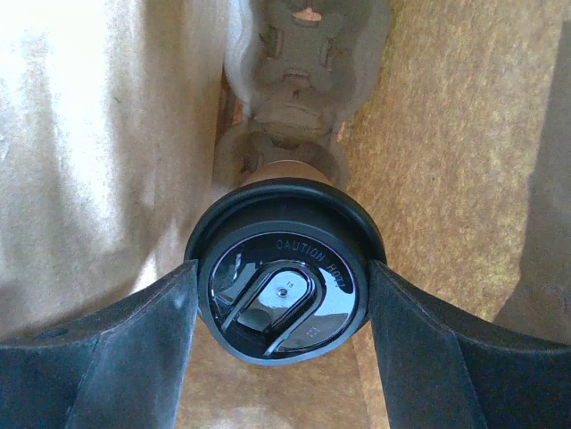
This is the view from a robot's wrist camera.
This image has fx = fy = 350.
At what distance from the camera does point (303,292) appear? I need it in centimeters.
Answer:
~12.5 cm
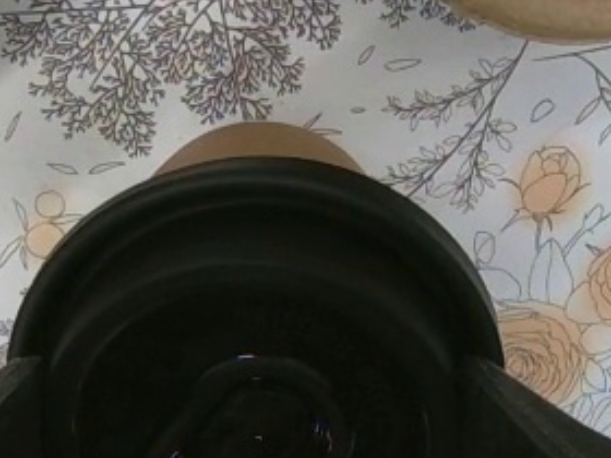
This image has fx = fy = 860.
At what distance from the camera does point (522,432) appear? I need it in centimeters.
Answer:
~11.2 cm
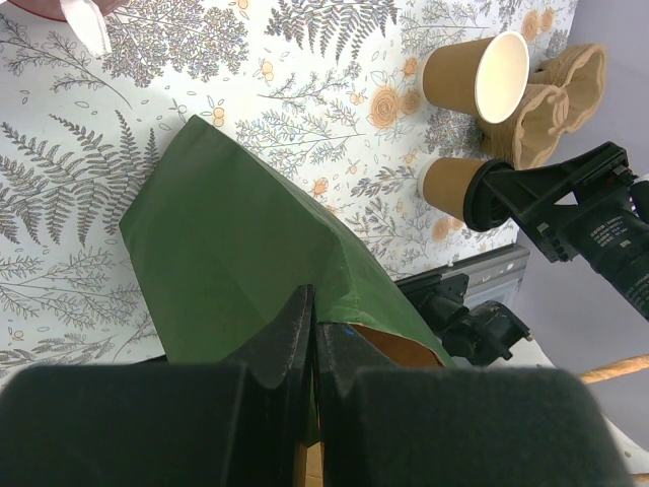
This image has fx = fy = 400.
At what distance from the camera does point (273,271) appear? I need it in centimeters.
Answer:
~17.0 cm
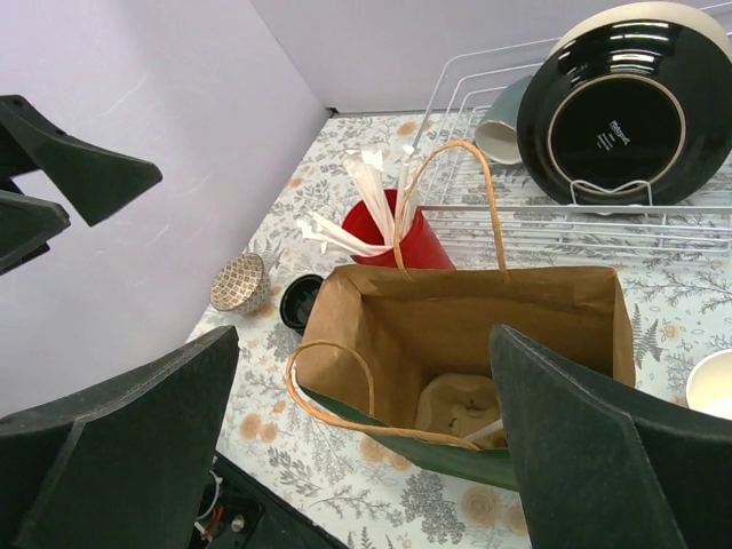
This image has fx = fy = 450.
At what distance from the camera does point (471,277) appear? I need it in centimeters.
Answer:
~32.0 cm
